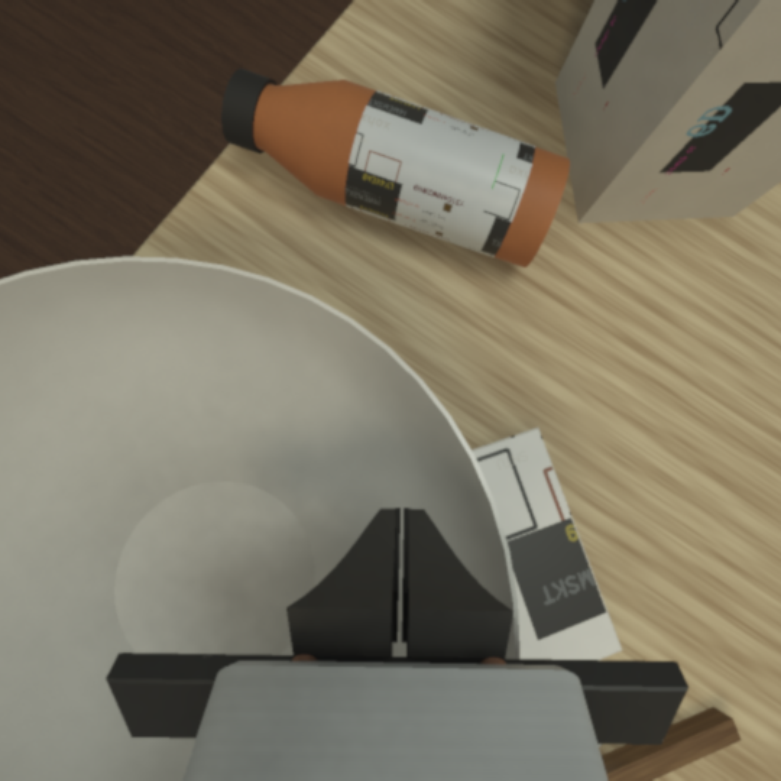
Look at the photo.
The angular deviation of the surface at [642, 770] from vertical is 90 degrees.
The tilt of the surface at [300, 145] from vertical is 37 degrees.
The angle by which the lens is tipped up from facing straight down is 11 degrees.
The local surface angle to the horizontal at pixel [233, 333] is 65 degrees.
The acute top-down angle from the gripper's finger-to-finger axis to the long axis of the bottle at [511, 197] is 17 degrees.
